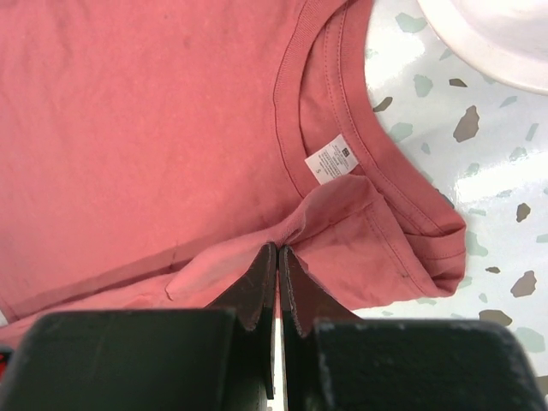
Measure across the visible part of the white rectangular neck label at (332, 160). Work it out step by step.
Physical size: about 3.1 cm
Opposite edges: (314, 173), (350, 149)
Size in pixels = sqrt((350 - 314)^2 + (173 - 149)^2) = 43 px
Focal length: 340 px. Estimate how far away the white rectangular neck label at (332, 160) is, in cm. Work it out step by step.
Depth = focal length * physical size / size in pixels = 340 * 3.1 / 43 = 24.5 cm
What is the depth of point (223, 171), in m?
0.285
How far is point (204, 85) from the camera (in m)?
0.262
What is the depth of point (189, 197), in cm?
30.8
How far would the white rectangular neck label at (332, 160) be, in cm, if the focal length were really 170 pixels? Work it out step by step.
Depth = focal length * physical size / size in pixels = 170 * 3.1 / 43 = 12.3 cm
